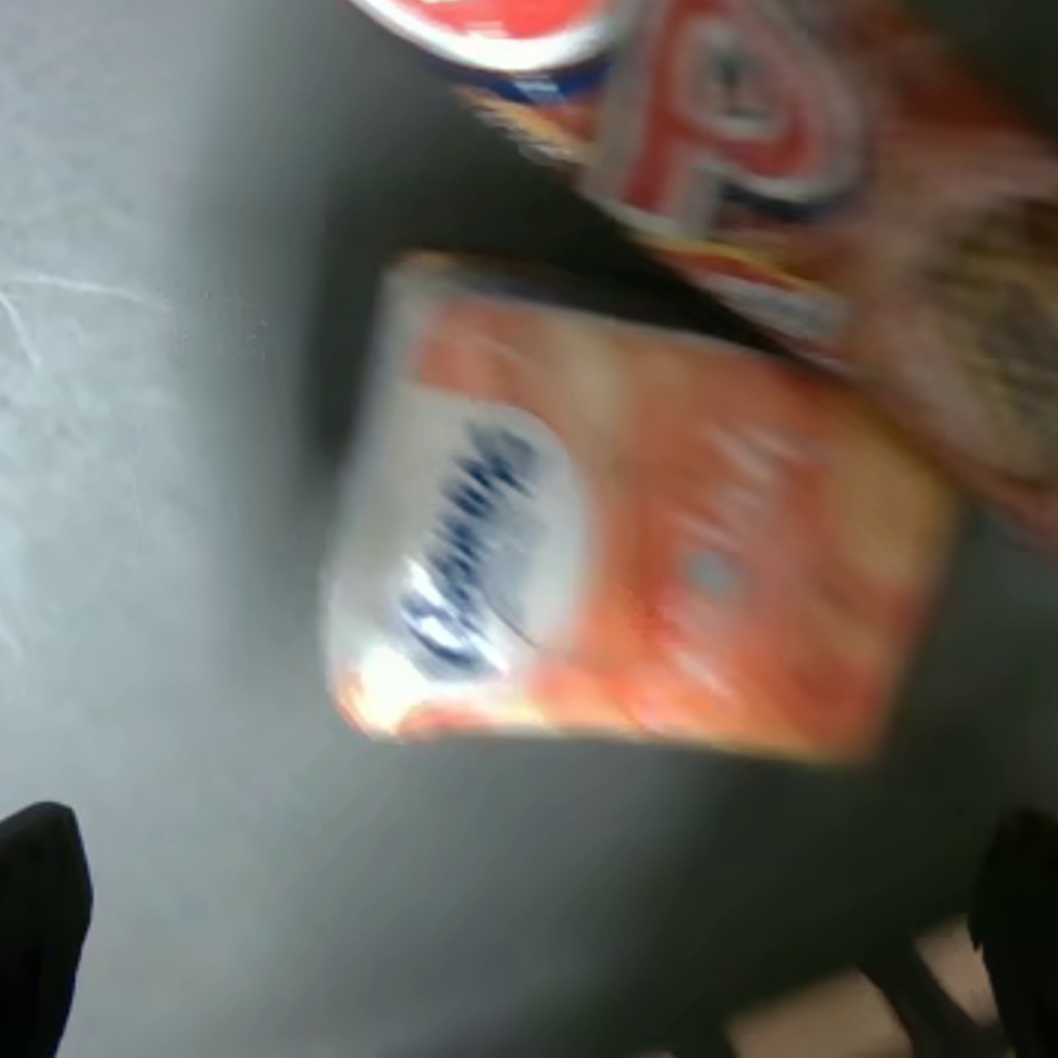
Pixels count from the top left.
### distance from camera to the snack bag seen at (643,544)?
11.4 centimeters

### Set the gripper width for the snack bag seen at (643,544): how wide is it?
4.9 centimeters

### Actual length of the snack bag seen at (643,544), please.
7.7 centimeters

